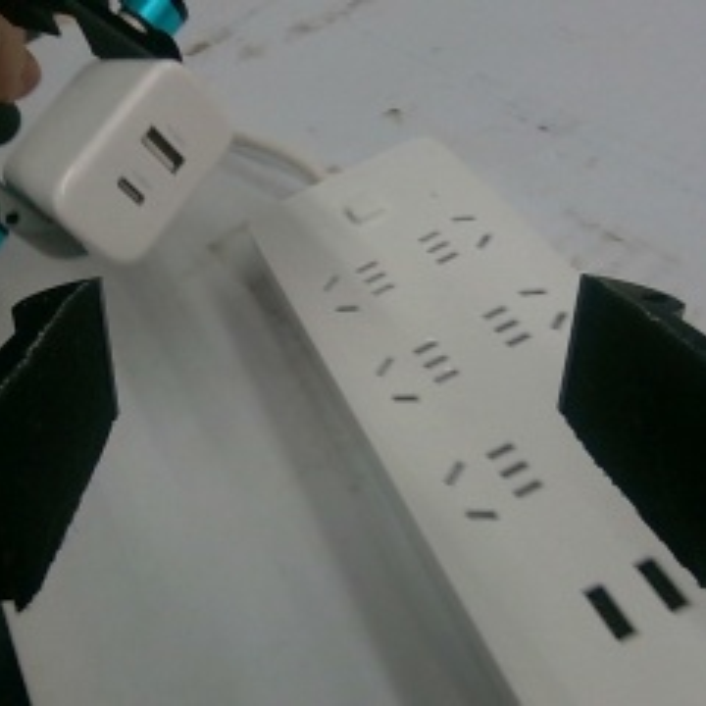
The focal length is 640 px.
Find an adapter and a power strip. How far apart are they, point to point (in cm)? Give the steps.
Adapter: pixel (116, 142), depth ≈ 17.1 cm
Power strip: pixel (428, 286), depth ≈ 21.1 cm
Difference in the image plane ≈ 9.9 cm
Depth difference = 21.1 - 17.1 = 4.0 cm
Distance = sqrt(difference in the image plane^2 + depth difference^2) = sqrt(9.9^2 + 4.0^2) = 10.7 cm
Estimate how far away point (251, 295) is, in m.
0.270
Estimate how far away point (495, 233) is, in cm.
21.7
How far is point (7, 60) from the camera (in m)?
0.232
